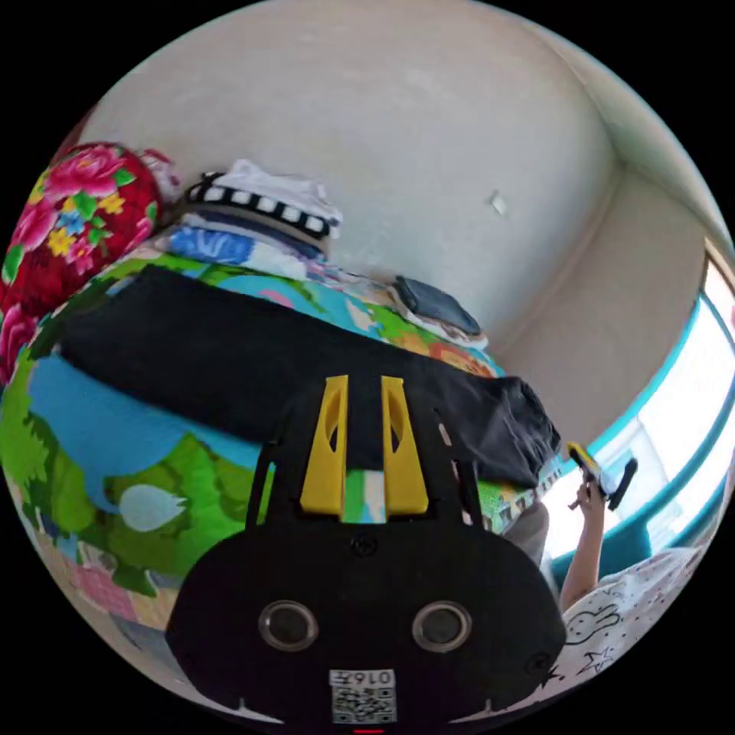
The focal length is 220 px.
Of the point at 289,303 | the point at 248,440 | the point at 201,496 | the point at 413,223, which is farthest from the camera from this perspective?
the point at 413,223

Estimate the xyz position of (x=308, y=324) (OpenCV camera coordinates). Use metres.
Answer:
(-0.152, -0.121, 0.498)

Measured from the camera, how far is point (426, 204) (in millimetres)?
929

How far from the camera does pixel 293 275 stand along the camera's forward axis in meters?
0.663

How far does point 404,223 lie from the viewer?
0.992 m

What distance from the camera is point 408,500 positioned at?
6.3cm

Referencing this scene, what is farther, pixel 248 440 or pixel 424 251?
pixel 424 251

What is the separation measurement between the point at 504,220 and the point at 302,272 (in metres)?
1.362

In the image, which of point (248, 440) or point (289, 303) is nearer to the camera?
point (248, 440)

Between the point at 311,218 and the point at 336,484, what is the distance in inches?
30.66

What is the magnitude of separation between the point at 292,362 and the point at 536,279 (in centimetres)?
210.7

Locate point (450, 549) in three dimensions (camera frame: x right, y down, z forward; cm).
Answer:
(2.1, 4.6, 4.4)

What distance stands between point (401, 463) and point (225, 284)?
2.129 ft

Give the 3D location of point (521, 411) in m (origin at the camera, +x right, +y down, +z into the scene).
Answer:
(0.570, 0.139, 0.695)

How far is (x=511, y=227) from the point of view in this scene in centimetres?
108.8

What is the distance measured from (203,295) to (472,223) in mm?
1412

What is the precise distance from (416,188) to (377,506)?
4.288ft

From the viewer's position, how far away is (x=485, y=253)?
1213 mm

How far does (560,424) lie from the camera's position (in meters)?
1.490

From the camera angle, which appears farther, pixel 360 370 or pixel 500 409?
pixel 500 409

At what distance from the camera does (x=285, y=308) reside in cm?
49.7

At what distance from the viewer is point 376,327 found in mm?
727

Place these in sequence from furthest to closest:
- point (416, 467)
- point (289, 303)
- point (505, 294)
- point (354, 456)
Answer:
point (505, 294), point (289, 303), point (354, 456), point (416, 467)
